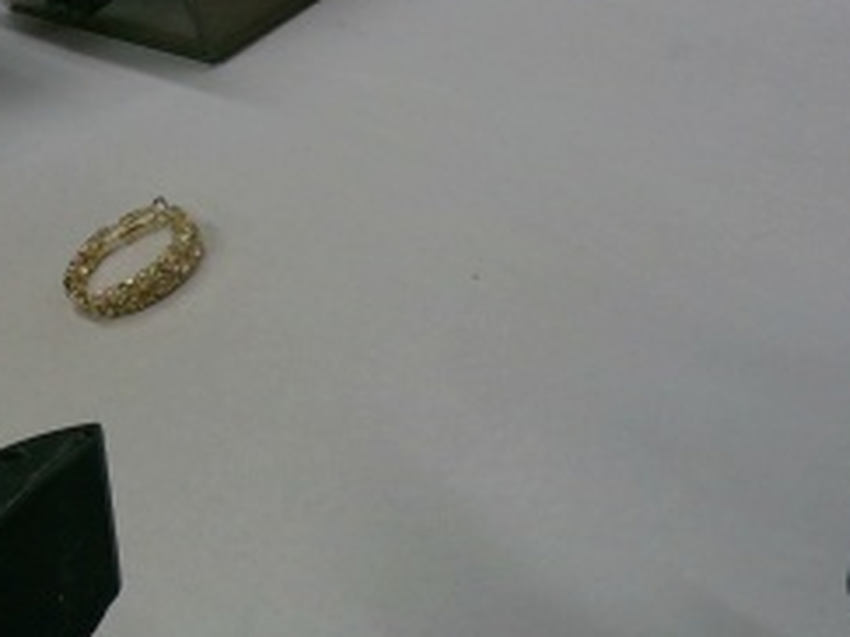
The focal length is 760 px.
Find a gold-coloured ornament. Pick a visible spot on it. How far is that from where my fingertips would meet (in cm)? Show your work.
Where the fingertips would meet: pixel (471, 439), depth ≈ 11.2 cm
Gold-coloured ornament: pixel (127, 299), depth ≈ 22.3 cm
Forward = object depth − fingertip depth = 22.3 − 11.2 = 11.1 cm
Right of the fingertips ≈ -9.2 cm
Down from the fingertips ≈ -3.5 cm
Straight-line distance = √(forward² + right² + down²) = √(11.1² + (-9.2)² + (-3.5)²) = 14.8 cm
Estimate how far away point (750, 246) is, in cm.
18.2
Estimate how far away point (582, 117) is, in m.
0.237
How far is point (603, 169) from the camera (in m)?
0.216
